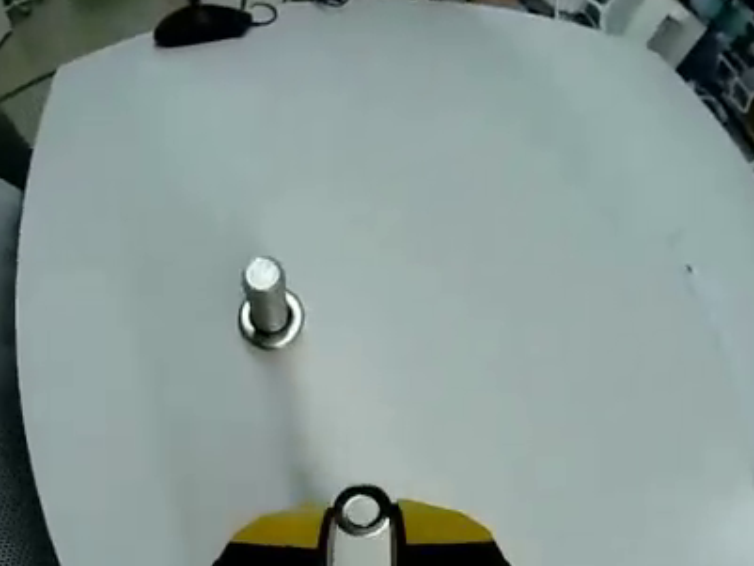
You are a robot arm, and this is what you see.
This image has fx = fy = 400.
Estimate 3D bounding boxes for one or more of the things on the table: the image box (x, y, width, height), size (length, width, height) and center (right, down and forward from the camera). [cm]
- silver metal bolt: [239, 256, 66, 94]; [3.4, 2.8, 6.8]; [-5.3, 1.3, 19.6] cm

